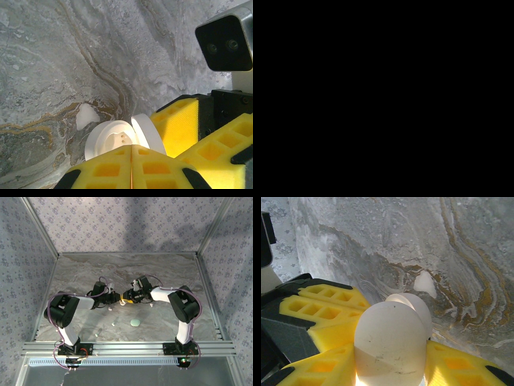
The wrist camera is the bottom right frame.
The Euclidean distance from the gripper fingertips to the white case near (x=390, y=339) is 0.019 m.
